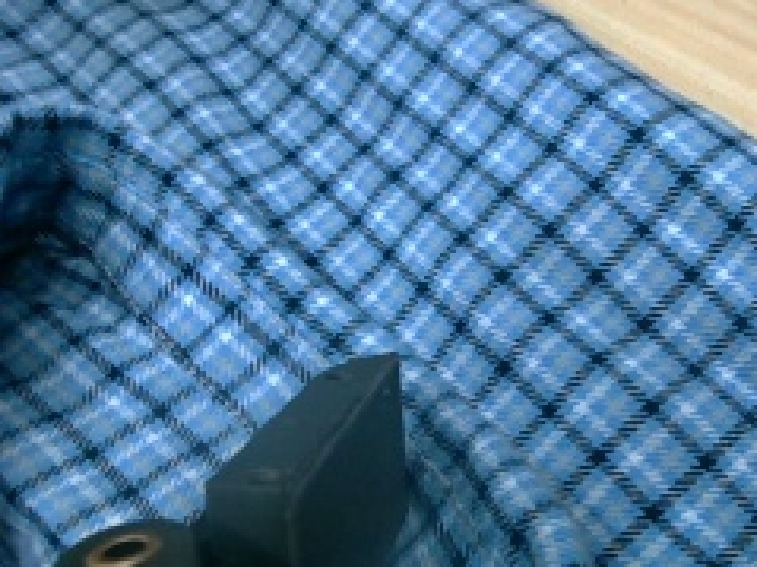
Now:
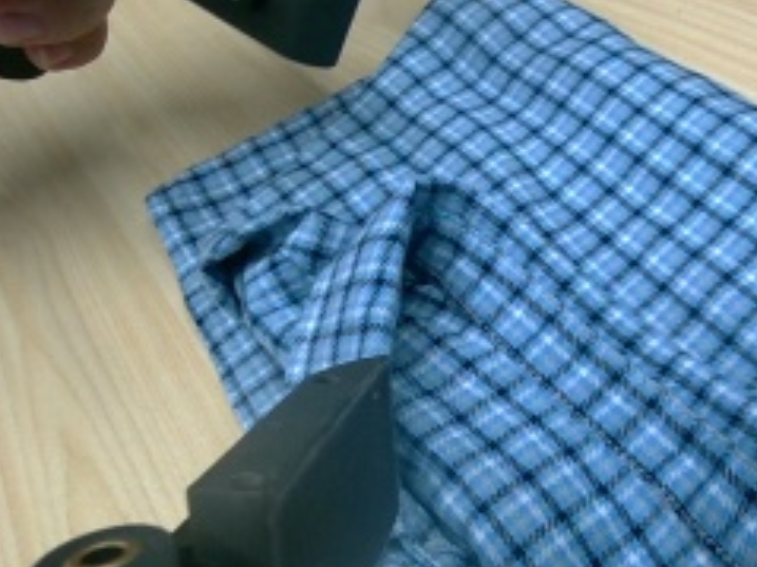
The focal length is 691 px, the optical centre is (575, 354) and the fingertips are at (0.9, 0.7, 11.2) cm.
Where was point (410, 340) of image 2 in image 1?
[37, 340]
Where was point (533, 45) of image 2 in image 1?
out of view
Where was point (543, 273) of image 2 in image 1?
[223, 244]
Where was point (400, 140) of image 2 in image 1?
[62, 53]
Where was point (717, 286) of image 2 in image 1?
[449, 251]
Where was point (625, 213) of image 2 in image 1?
[349, 150]
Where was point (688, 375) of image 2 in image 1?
[412, 391]
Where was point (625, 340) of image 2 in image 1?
[331, 336]
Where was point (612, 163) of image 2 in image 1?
[335, 80]
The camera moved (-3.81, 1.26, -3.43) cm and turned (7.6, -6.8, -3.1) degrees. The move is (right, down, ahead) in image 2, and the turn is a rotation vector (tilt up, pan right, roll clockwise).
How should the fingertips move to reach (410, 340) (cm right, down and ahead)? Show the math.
Match in image 1: (37, 340)
Lens distortion: small
With the camera's turn undone = (37, 340) rotated by (-7.6, 6.8, 3.1) degrees = (156, 405)
Disparity in x = 156 - 410 = -254 px
Pixels from centre = 156 - 575 = -419 px
Depth = (focal length * move right - pixels from centre * move ahead) / disparity = (691 * (-3.81) - (-419) * (-3.43)) / (-254) = (-2632.71 - 1437.17) / (-254) = -4069.88 / (-254) = 16.0 cm
Right of the camera = (x - centre x) * depth / focal length = (410 - 575) * 16.0 / 691 = -3.8 cm
Down from the camera = (y - centre y) * depth / focal length = (340 - 354) * 16.0 / 691 = -0.3 cm
From the fingertips = (right, down, depth) - fingertips = (-3.8, -0.3, 16.0) - (0.9, 0.7, 11.2) = (-4.7, -1.0, 4.8) cm
Would closing now pinch that exact spot? no
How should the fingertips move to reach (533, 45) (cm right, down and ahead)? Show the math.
Match in image 1: out of view, so can't triangulate
Depth by eye ≈ 20.6 cm
Right of the camera = (x - centre x) * depth / focal length = (533 - 575) * 20.6 / 691 = -1.3 cm
Down from the camera = (y - centre y) * depth / focal length = (45 - 354) * 20.6 / 691 = -9.2 cm
From the fingertips = (right, down, depth) - fingertips = (-1.3, -9.2, 20.6) - (0.9, 0.7, 11.2) = (-2.2, -9.9, 9.4) cm
Would closing now pinch that exact spot? no
